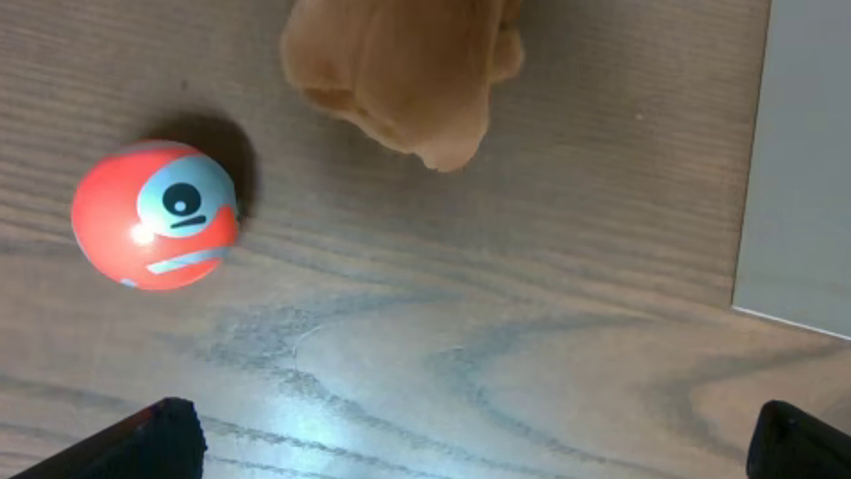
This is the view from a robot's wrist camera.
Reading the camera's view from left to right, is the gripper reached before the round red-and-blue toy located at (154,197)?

No.

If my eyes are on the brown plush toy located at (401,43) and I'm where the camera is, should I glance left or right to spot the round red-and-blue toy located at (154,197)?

Left.

